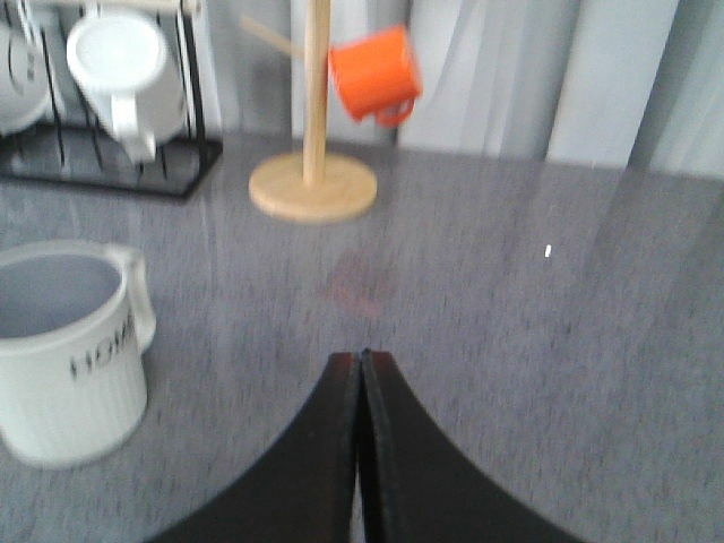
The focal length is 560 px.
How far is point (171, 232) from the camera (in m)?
0.506
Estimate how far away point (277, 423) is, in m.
0.343
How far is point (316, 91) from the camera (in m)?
0.519
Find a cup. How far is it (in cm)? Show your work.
Pixel: (376, 72)
Edge pixels: (340, 94), (418, 68)
Apparent size = √((418 − 340)² + (94 − 68)²) = 82 px
True size ≈ 7.4 cm
Depth = focal length × true size / apparent size = 560 × 7.4 / 82 = 50.5 cm
